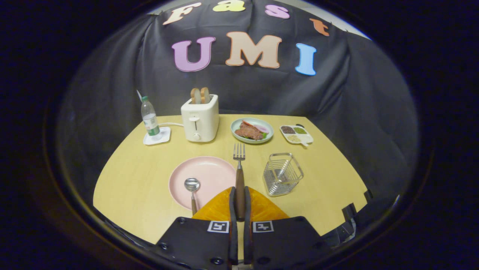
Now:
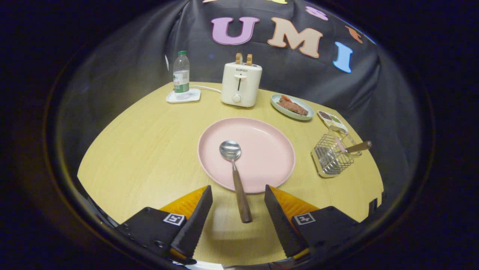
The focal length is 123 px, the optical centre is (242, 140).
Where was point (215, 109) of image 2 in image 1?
[183, 147]
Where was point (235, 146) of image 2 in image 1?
[195, 182]
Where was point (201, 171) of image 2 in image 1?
[175, 201]
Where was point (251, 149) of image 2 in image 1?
[209, 180]
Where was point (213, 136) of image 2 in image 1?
[179, 175]
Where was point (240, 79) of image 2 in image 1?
[195, 121]
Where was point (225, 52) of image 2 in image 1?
[190, 79]
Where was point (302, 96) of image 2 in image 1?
[268, 111]
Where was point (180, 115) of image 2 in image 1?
[156, 156]
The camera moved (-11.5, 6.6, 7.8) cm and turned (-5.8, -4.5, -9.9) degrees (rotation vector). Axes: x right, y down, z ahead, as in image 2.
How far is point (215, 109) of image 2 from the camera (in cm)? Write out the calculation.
Same point in image 1: (183, 147)
Lens distortion: too large to triangulate
Depth ≈ 39.8 cm
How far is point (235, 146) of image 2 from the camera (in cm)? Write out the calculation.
Same point in image 1: (195, 182)
Lens distortion: too large to triangulate
Depth ≈ 26.5 cm
